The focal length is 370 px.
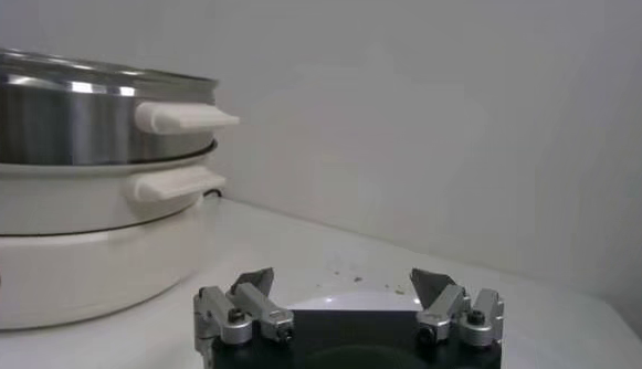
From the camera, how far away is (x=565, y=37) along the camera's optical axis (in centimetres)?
47.8

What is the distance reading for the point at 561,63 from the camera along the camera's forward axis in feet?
1.588

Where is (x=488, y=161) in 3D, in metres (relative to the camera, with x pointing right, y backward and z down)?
(0.249, -0.537, -0.033)

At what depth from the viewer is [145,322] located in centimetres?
34.0

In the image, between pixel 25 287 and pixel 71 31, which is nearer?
pixel 25 287

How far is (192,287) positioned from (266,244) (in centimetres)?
14.7

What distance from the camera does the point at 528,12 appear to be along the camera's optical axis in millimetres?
488

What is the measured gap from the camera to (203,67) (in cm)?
68.3

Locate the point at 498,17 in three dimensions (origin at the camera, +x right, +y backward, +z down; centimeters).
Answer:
(24.4, -50.1, -22.9)

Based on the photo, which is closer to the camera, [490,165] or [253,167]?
[490,165]

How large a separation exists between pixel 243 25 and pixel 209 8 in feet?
0.251

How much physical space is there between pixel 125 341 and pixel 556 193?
0.555 m

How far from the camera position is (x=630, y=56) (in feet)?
1.498

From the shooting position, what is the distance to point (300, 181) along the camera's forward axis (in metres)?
0.652

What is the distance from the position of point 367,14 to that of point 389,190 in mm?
275

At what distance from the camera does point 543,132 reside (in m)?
0.505

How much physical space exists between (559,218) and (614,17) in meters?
0.267

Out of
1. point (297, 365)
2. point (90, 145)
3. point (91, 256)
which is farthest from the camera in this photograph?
point (91, 256)

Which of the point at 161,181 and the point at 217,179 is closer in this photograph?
the point at 161,181

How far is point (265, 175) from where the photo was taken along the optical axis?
674 mm

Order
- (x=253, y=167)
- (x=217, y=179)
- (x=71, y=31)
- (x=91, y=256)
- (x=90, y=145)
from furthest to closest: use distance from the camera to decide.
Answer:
(x=71, y=31), (x=253, y=167), (x=217, y=179), (x=91, y=256), (x=90, y=145)

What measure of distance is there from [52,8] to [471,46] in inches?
32.86

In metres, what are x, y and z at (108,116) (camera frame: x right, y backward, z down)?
(-0.163, -0.284, -0.052)
